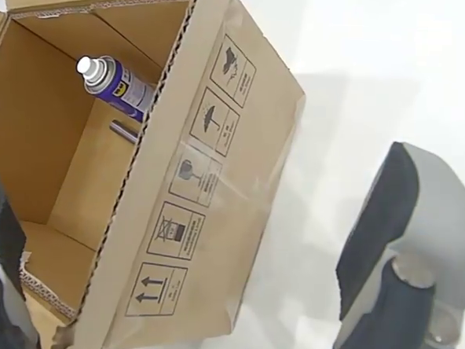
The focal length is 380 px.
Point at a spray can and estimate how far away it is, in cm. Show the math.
Location: (113, 82)
Edge pixels: (104, 101), (125, 67)
Span in the image = sqrt((125 - 104)**2 + (101 - 67)**2) = 40 px
True span ~ 4.2 cm
Depth = focal length * true span / span in the image = 380 * 4.2 / 40 = 39.9 cm
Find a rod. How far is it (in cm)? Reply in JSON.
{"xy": [123, 128], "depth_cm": 46.7}
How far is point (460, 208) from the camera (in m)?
0.079
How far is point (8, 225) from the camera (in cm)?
9.7
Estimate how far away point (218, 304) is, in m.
0.303
